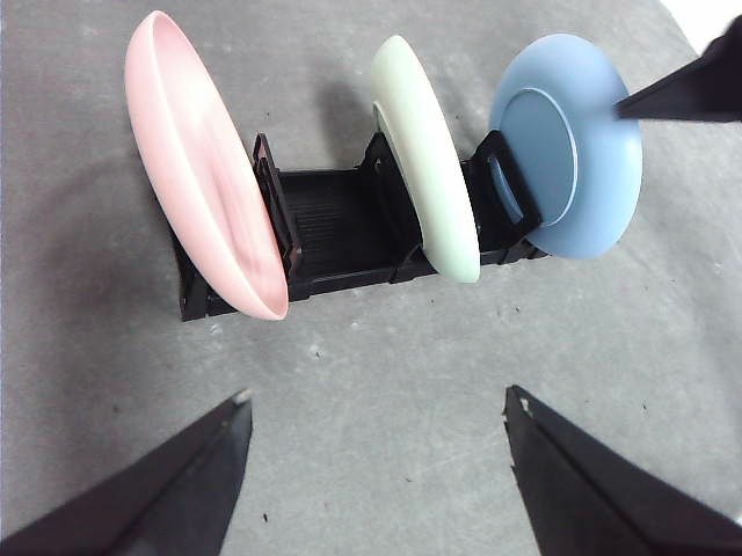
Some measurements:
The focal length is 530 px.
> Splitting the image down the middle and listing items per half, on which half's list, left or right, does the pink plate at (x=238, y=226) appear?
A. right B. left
B. left
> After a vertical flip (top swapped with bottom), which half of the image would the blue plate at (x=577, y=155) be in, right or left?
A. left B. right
B. right
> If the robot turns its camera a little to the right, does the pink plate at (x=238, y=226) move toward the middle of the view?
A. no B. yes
A. no
